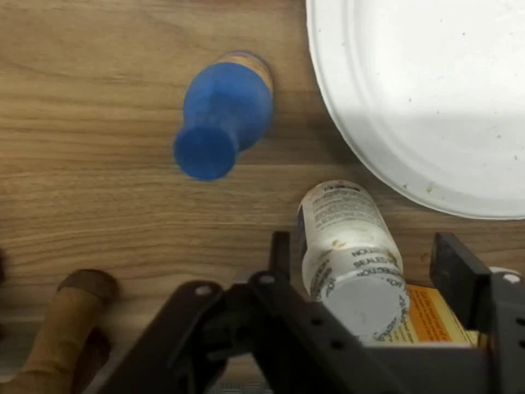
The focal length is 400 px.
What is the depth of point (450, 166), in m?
0.219
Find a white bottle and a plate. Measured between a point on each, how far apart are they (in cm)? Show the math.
White bottle: pixel (352, 230), depth ≈ 17.3 cm
Plate: pixel (485, 110), depth ≈ 21.2 cm
Difference in the image plane ≈ 9.7 cm
Depth difference = 21.2 - 17.3 = 3.9 cm
Total distance = √(difference in the image plane² + depth difference²) = √(9.7² + 3.9²) = 10.5 cm
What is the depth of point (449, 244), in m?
0.150
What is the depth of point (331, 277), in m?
0.157
